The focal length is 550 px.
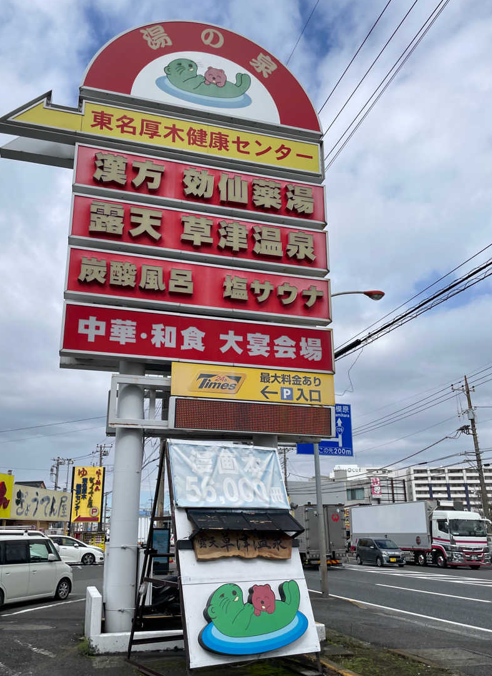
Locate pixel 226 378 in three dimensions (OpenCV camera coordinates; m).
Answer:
(-0.34, 0.72, 9.77)

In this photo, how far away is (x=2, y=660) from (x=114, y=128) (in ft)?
31.0

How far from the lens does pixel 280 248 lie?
11.1m

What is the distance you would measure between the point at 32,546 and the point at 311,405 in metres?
9.82

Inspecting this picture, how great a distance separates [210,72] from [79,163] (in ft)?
13.2

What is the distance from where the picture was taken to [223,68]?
12.4 meters

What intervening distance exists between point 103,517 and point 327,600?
2086 inches

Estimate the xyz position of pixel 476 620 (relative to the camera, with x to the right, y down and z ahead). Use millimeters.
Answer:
(5248, 6451, 12528)

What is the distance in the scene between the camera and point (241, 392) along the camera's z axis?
972 cm

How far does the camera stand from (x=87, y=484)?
4815cm

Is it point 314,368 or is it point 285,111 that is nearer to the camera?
point 314,368

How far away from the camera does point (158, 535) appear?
10472 millimetres

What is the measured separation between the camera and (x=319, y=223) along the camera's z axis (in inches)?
460

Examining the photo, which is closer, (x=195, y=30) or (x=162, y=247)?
(x=162, y=247)

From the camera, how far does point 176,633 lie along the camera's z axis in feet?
28.0

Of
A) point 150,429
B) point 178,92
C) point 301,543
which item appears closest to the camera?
point 150,429

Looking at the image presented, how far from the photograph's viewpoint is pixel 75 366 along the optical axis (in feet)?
32.3

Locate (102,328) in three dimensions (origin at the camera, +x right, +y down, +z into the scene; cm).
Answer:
(-250, -16, 954)

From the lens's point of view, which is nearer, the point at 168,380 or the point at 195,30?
the point at 168,380

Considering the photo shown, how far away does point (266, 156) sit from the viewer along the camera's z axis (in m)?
11.9

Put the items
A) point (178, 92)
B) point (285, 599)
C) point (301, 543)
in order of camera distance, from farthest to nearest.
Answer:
1. point (301, 543)
2. point (178, 92)
3. point (285, 599)

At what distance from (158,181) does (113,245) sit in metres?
1.69

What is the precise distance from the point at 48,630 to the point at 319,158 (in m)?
11.2
